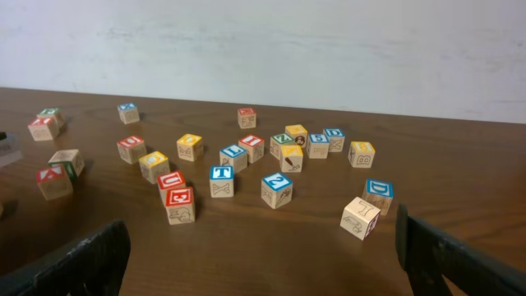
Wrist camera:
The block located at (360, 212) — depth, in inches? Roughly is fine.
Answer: Depth: 12in.
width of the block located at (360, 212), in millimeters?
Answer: Looks like 36mm.
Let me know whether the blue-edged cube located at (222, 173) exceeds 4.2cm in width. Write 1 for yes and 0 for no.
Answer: 0
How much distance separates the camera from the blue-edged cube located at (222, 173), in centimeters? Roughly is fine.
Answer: Depth: 35cm.
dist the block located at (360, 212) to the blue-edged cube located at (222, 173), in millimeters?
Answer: Just about 174mm.
